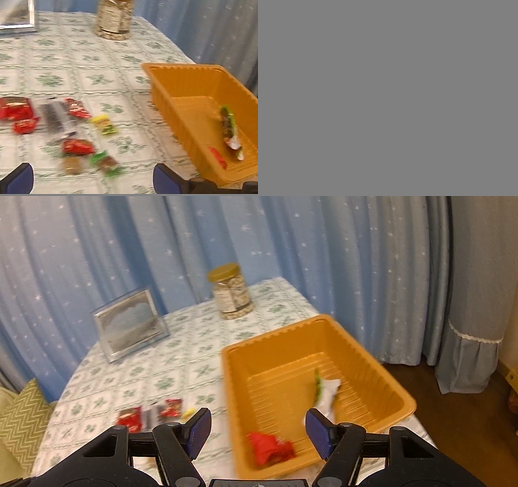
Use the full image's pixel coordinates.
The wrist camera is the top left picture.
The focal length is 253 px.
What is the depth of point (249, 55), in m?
1.195
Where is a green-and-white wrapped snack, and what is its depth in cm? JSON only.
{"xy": [229, 129], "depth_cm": 40.0}
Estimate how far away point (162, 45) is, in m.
0.702
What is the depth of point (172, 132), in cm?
41.0
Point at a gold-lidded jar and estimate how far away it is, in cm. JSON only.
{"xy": [115, 12], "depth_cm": 64.2}
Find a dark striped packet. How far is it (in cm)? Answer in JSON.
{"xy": [55, 119], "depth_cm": 37.3}
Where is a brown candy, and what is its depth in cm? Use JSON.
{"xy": [72, 165], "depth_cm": 32.3}
